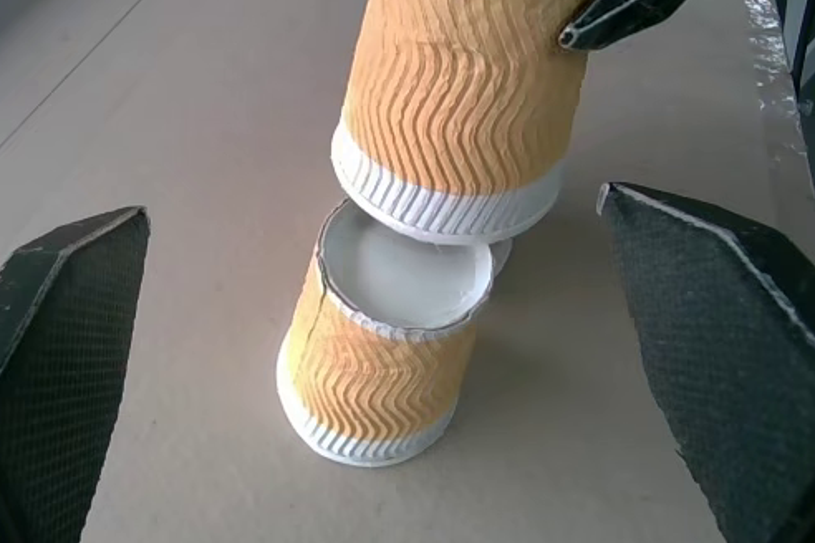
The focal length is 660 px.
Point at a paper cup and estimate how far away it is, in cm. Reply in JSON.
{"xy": [461, 95], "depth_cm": 16.4}
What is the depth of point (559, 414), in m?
0.244
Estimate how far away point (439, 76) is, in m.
0.165
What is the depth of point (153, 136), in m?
0.326
